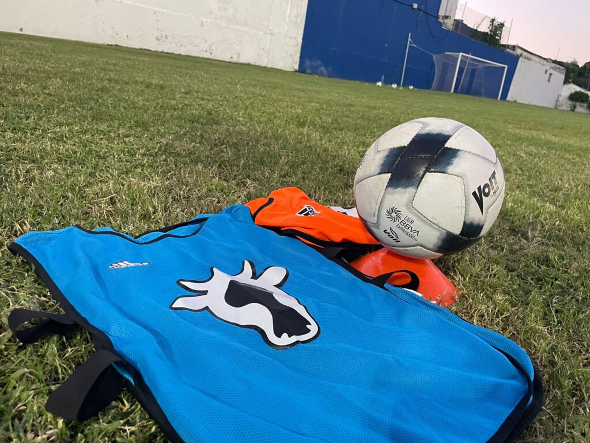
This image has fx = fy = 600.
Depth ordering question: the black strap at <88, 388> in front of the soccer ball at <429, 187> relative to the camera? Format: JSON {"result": true}
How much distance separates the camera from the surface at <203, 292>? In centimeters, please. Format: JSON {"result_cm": 78.2}
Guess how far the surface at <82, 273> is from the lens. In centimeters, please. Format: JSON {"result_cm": 77.1}
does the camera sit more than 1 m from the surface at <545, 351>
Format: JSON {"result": false}
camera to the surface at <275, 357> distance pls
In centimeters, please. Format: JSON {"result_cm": 68.6}
